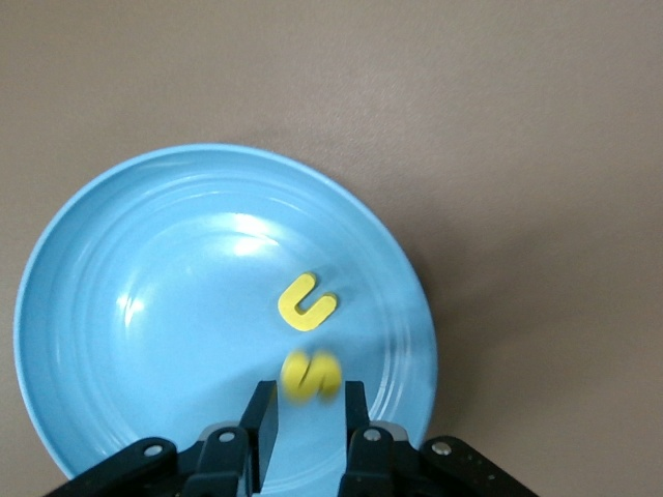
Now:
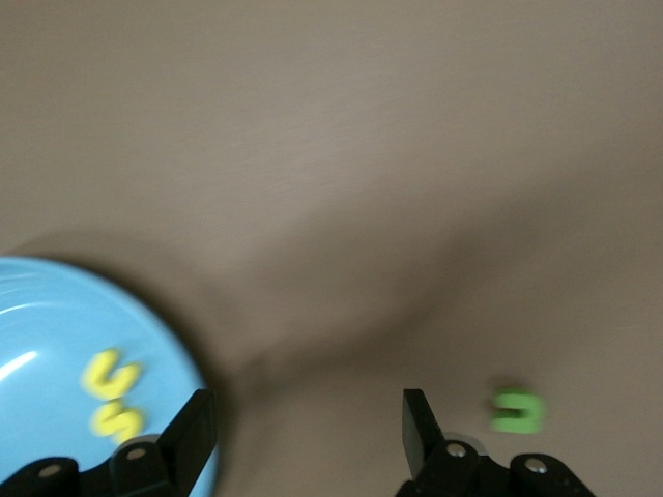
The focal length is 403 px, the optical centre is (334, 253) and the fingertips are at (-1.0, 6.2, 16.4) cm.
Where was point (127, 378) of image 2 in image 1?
[322, 313]
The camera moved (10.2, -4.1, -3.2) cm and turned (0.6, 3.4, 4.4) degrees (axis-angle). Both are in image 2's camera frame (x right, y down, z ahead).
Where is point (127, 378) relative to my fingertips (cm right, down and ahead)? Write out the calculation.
Match in image 1: (322, 313)
Lens distortion: small
Corrected for the turn = (322, 313) rotated by (-0.6, -3.4, -4.4) degrees = (303, 319)
Disparity in x = 303 − 127 = 176 px
Pixels from centre = 303 − 334 = -31 px
Depth = (focal length × move right − pixels from centre × move ahead) / disparity = (403 × 10.2 − (-31) × (-3.2)) / 176 = (4110.6 − 99.2) / 176 = 4011.4 / 176 = 22.8 cm
Right of the camera ≈ -11.8 cm
Down from the camera ≈ 7.2 cm
Offset = (right, down, depth) − fingertips = (-11.8, 7.2, 22.8) − (-1.0, 6.2, 16.4) = (-10.8, 1.0, 6.4) cm
Would the fingertips close on that exact spot? no
